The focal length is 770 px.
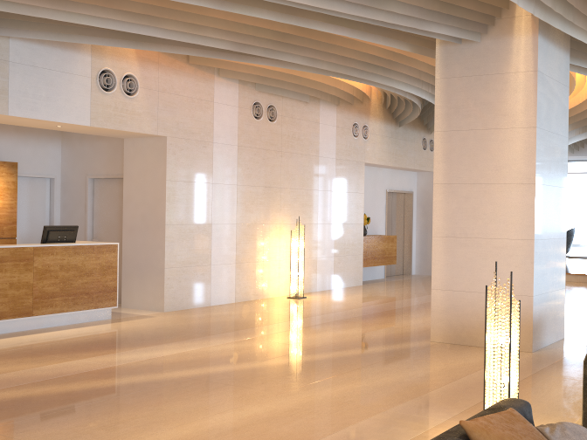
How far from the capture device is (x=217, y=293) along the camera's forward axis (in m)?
12.6

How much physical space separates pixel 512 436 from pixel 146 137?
375 inches

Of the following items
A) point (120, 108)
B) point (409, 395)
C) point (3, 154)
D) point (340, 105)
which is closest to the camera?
point (409, 395)

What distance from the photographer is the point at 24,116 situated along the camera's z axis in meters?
9.73

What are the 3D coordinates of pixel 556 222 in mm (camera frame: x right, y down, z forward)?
(3152, 27, 9045)

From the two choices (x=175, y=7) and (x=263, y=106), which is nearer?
(x=175, y=7)

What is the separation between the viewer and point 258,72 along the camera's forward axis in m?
12.8

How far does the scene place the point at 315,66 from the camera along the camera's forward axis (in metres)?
10.6

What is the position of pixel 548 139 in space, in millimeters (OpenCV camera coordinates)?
(2931, -932, 8707)

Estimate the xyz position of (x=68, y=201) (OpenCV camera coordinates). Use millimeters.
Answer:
(-3703, -311, 13222)

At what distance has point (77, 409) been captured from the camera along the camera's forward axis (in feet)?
19.5

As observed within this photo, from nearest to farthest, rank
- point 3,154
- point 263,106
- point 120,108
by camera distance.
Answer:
point 120,108, point 3,154, point 263,106

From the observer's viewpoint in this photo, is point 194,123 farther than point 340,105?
No

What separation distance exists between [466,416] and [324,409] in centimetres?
108

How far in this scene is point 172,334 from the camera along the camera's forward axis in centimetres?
956

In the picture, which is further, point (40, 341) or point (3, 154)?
point (3, 154)

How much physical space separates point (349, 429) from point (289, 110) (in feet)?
30.9

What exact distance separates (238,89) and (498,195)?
5.72 metres

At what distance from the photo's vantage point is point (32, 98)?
9807mm

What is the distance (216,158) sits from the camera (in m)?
12.5

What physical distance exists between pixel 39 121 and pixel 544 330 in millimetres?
6741

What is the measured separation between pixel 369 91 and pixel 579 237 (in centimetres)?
1222

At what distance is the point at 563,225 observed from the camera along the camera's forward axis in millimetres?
9289
